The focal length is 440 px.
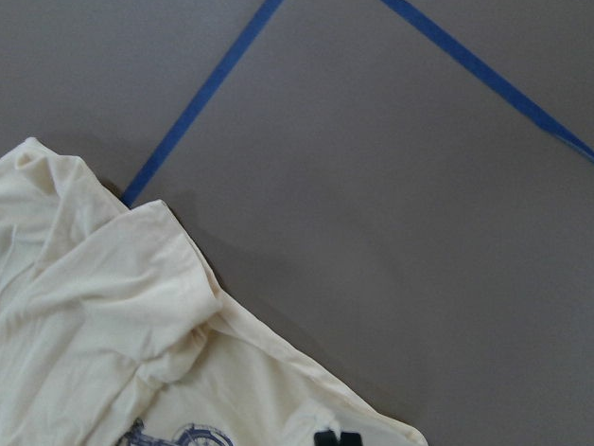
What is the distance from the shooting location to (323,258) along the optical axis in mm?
306

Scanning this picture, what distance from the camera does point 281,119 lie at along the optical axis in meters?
0.303

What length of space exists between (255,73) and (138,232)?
0.137 meters

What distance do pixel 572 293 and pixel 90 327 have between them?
13.12 inches

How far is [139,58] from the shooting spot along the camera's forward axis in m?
0.314

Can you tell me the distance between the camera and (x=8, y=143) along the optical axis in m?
0.332

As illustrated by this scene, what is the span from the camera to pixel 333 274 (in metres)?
0.306

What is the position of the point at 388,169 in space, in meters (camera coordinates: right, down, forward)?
(0.062, -0.036, 0.296)

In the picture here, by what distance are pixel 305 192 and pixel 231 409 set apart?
16.4 cm

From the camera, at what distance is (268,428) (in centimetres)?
31.0

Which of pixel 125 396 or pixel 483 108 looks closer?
pixel 483 108

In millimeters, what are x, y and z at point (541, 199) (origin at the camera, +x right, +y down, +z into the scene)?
(160, -15, 284)

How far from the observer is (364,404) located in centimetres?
30.2

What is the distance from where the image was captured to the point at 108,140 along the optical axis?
0.321 metres

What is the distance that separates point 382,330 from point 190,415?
5.99 inches

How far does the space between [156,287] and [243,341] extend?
2.81 inches

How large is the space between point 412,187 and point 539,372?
150 mm

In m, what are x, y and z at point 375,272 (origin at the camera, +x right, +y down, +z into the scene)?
(0.054, 0.034, 0.302)

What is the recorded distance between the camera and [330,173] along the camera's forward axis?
30.1 cm

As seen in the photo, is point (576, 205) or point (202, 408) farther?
point (202, 408)
